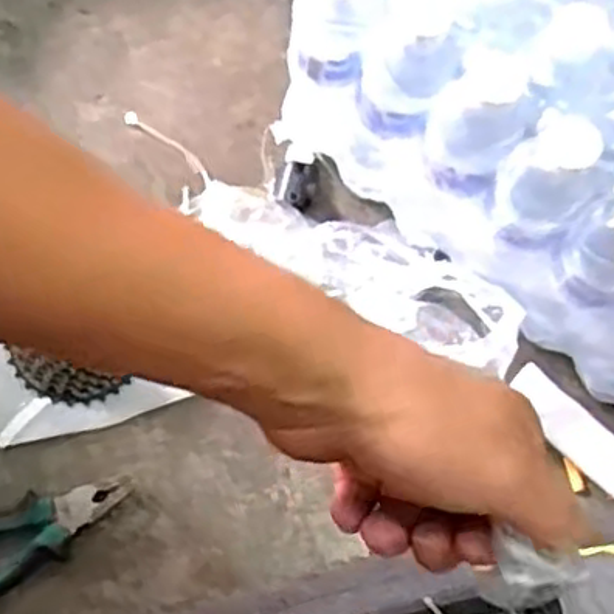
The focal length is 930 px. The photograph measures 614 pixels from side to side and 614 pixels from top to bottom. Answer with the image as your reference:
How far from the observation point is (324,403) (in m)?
0.317

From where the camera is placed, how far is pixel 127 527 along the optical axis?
683 millimetres

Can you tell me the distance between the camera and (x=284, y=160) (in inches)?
31.13

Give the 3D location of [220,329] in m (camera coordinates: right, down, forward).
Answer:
(-0.028, 0.008, 0.300)

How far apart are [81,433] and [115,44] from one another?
0.347m

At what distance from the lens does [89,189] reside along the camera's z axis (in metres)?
0.283

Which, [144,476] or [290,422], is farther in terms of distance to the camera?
[144,476]

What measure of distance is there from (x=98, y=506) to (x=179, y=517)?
6.3 cm

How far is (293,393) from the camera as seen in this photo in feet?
1.042

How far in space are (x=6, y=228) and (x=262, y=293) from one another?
8.2 cm

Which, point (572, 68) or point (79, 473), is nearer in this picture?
point (572, 68)

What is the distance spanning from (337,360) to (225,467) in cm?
41.3

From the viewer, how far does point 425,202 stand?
77.3 centimetres

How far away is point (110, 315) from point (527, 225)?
400 mm

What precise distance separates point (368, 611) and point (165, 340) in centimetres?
38.0

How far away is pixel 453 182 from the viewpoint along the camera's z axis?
66.3 centimetres

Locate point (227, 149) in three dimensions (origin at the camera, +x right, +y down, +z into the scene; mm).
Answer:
(-69, -132, 803)

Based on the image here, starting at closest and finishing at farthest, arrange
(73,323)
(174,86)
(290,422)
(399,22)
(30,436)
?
(73,323) < (290,422) < (399,22) < (30,436) < (174,86)

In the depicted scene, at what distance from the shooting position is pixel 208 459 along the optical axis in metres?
0.707

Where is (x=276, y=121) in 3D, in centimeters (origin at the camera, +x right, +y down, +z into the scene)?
(-2.6, -15.1, 78.6)

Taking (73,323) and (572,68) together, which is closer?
(73,323)

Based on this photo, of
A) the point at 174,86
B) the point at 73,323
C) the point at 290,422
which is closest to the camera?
the point at 73,323

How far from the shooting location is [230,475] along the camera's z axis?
701mm
